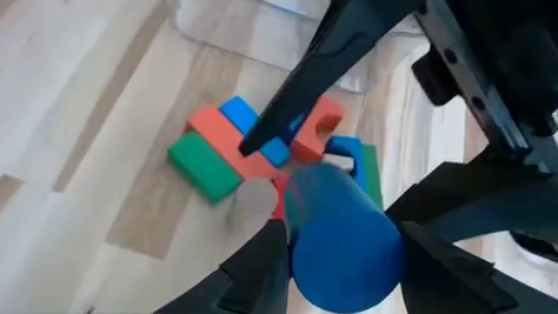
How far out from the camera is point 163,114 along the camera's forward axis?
355 millimetres

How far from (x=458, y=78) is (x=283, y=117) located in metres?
0.068

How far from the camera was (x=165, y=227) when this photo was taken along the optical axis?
0.312m

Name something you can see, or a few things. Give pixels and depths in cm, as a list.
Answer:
- blue cylinder (340,242): 9.5 cm

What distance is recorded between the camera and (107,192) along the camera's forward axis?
12.33 inches

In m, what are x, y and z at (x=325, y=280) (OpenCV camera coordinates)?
(0.012, 0.032, 0.097)

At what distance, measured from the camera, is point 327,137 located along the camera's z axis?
1.264 feet

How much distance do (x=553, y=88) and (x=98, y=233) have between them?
0.301 m

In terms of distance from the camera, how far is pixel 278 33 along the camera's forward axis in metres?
0.432

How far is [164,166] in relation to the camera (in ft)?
1.096

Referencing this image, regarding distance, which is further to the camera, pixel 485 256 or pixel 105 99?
pixel 485 256

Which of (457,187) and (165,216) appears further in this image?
(165,216)

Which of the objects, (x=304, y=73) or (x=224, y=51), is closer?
(x=304, y=73)

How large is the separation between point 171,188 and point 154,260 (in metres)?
0.060

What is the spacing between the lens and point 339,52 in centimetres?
11.8

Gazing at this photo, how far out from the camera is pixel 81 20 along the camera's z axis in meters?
0.377

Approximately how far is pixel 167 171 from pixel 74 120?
0.286 feet

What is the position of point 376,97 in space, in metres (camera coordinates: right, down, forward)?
(0.111, -0.068, 0.429)
